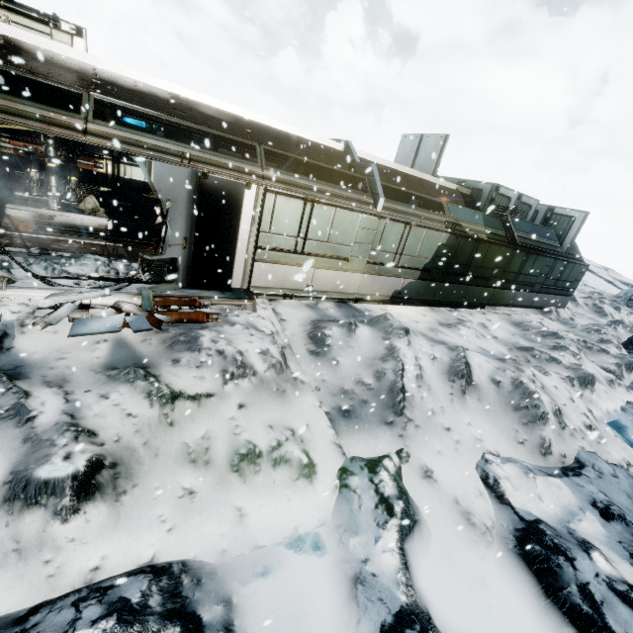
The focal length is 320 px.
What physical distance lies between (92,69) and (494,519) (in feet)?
40.6

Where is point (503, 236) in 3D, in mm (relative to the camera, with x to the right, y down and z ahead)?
(7833, -3327, 13227)

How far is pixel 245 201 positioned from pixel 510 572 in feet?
27.8

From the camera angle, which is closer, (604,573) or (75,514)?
(75,514)

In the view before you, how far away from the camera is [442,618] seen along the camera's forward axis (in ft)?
12.7

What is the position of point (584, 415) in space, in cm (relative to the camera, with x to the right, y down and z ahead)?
(686, 255, 812)

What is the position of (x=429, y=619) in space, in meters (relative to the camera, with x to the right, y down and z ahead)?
(1.28, 3.43, 3.58)

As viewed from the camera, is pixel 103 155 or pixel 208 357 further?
pixel 103 155

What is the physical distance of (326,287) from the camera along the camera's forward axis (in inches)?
383

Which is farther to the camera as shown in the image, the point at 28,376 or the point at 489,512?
the point at 489,512

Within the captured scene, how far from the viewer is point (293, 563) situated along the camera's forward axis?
4.05m

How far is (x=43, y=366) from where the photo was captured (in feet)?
15.6

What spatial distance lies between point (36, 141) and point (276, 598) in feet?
52.2

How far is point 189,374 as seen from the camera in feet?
16.7

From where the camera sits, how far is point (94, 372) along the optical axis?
4.86m

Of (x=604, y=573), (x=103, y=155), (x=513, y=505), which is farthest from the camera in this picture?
(x=103, y=155)

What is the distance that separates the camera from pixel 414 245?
1057cm

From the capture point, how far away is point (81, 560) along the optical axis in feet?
10.9

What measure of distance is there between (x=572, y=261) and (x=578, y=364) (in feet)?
26.5

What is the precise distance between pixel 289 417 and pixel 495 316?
1168 cm

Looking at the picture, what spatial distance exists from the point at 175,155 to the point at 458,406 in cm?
836

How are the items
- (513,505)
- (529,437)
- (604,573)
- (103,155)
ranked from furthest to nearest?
1. (103,155)
2. (529,437)
3. (513,505)
4. (604,573)

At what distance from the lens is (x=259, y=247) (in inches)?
323
